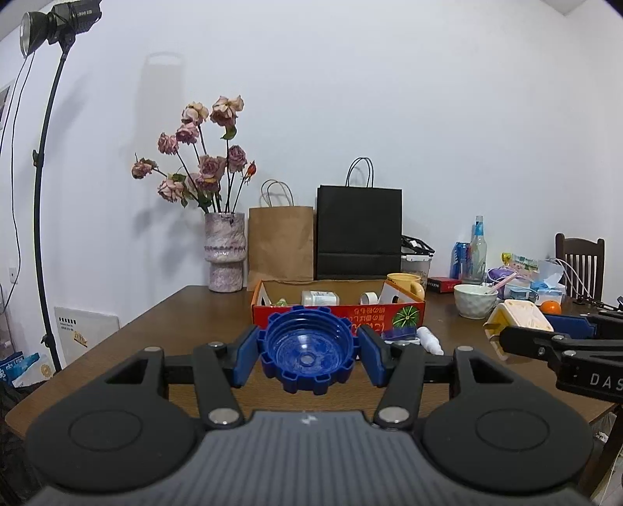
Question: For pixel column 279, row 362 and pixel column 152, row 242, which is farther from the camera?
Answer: Probably pixel column 152, row 242.

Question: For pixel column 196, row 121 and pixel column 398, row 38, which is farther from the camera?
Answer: Probably pixel column 398, row 38.

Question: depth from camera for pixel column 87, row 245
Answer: The camera is 0.932 metres from pixel column 87, row 245.

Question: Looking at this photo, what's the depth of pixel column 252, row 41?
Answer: Depth: 0.852 metres.

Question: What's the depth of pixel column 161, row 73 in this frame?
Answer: Roughly 0.853 metres from the viewpoint.

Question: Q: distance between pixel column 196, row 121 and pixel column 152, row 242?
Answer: I get 0.486 metres.

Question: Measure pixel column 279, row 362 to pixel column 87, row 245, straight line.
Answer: 1.200 metres

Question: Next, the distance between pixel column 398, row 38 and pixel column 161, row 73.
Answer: Just about 0.937 metres.

